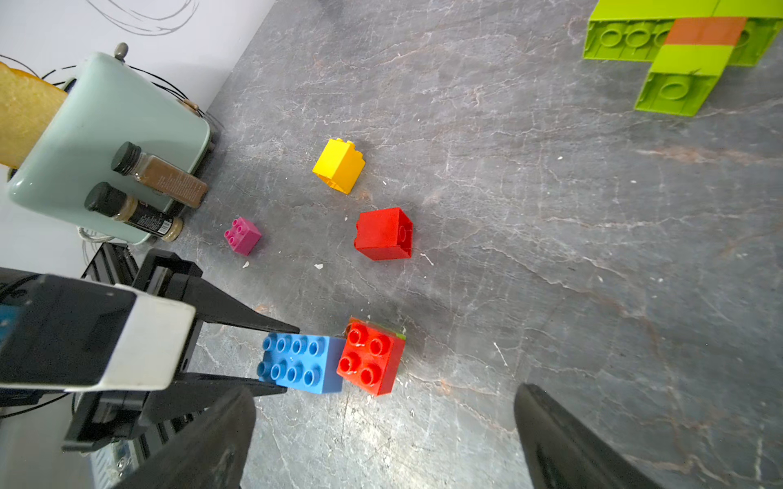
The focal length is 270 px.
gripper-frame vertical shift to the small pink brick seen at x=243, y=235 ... down by 0.051 m
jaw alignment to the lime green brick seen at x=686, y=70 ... right by 0.176 m, up by 0.101 m
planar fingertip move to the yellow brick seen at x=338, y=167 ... left by 0.047 m, up by 0.029 m
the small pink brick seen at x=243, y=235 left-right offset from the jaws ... left by 0.172 m
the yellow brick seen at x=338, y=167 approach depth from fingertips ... 0.215 m
